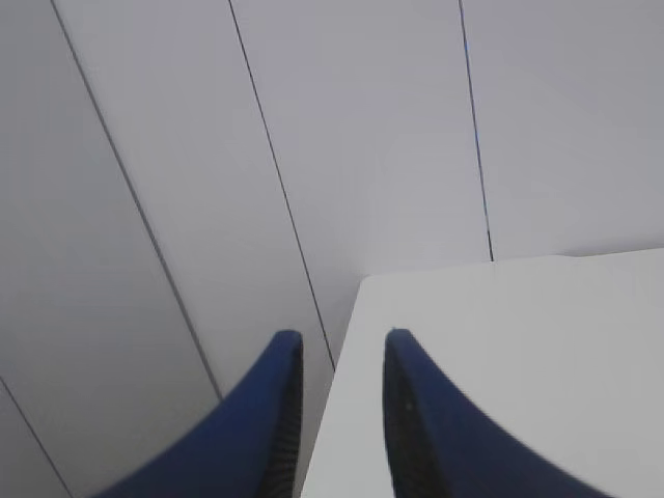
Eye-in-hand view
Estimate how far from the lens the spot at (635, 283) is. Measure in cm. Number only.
89.2
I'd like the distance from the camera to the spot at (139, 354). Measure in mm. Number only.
1118
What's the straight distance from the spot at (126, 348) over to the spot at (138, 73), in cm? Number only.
56.4
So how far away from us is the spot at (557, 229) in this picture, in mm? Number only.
1016
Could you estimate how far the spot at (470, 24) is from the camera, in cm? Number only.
87.9
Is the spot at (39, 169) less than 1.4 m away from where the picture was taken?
yes
